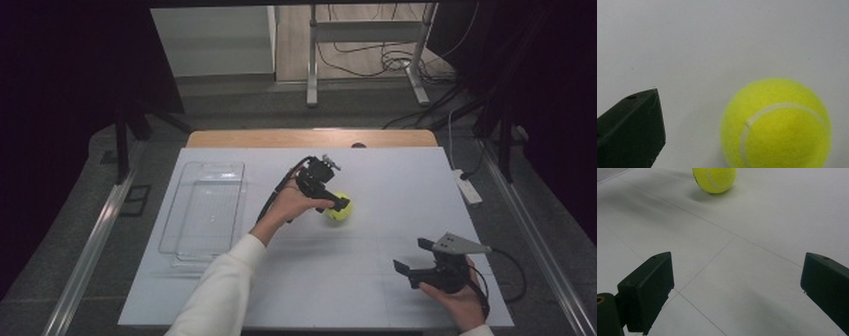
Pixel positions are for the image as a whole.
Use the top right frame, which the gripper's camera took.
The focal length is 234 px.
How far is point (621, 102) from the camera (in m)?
0.081
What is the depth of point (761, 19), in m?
0.211
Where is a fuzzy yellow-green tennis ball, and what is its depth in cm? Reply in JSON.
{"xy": [776, 133], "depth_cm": 11.2}
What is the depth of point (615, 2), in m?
0.203
